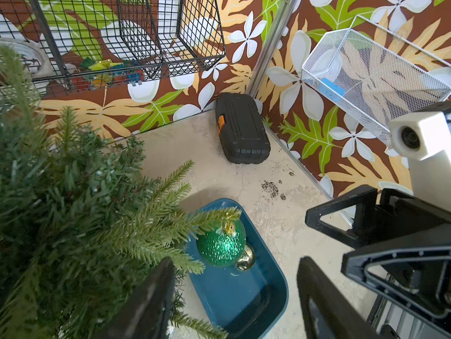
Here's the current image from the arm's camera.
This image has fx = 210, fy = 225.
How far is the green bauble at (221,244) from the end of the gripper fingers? 125 millimetres
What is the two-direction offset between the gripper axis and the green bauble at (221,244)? 17 millimetres left and 88 millimetres down
